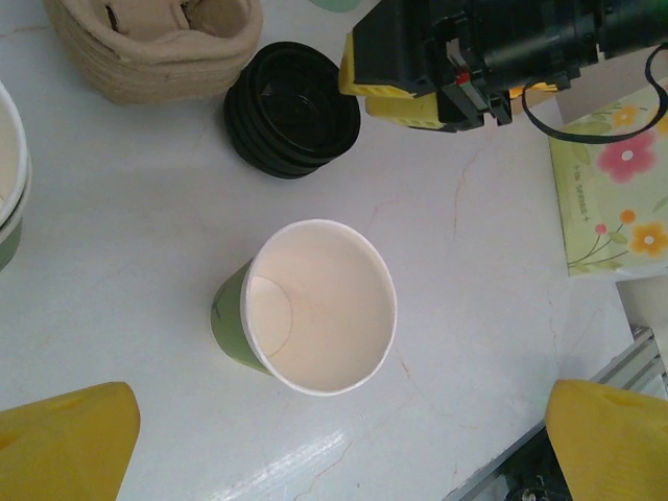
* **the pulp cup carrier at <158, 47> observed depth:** 21 cm
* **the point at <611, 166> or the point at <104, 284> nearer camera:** The point at <104, 284>
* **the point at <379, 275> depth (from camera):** 23 cm
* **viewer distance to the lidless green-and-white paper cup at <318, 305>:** 28 cm
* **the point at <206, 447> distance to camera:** 26 cm
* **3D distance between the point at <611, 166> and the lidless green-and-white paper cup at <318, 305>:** 44 cm
